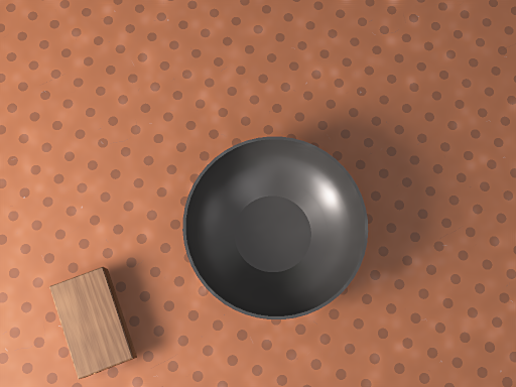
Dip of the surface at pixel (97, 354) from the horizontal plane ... 0°
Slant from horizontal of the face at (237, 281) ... 33°
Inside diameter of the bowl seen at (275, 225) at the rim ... 13 cm
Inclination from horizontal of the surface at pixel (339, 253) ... 39°
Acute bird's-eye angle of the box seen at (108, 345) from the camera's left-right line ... 69°
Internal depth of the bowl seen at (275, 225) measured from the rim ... 4 cm
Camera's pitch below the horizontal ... 77°
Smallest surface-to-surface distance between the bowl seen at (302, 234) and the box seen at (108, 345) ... 6 cm
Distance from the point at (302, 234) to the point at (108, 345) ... 16 cm
